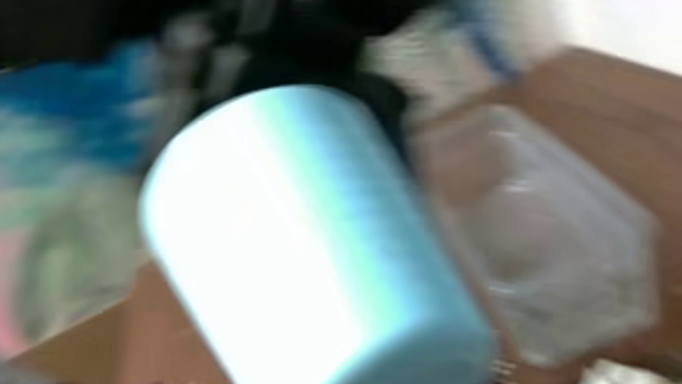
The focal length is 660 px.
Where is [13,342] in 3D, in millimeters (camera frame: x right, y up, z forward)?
(-520, -240, 1033)

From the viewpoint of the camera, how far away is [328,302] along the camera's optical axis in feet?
0.48

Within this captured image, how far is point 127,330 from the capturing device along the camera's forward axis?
86.3cm

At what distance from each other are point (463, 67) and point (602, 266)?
626 millimetres

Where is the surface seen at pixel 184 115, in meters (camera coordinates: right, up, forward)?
(-0.051, 0.025, 0.216)

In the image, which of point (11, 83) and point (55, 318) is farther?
point (55, 318)

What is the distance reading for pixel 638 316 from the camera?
0.51 metres

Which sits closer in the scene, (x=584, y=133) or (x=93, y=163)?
(x=584, y=133)

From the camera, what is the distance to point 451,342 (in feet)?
0.48

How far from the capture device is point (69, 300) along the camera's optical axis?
1.03 meters

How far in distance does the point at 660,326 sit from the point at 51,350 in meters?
0.87

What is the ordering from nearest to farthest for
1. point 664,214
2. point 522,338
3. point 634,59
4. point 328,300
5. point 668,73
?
point 328,300 → point 522,338 → point 664,214 → point 668,73 → point 634,59

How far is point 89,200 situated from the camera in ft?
3.22

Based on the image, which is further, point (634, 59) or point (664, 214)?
point (634, 59)

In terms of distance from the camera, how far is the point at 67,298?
102.6 cm

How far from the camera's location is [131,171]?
98.3 cm

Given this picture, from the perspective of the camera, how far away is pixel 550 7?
1047mm

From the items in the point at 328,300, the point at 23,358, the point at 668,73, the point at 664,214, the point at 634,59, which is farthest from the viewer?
the point at 23,358

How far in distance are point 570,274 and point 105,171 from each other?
0.72 meters

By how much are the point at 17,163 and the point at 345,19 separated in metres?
0.86

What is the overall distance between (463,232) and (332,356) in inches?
24.04

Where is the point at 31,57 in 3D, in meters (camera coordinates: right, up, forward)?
(-0.128, 0.055, 0.275)

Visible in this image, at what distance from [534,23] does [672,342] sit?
0.68 m
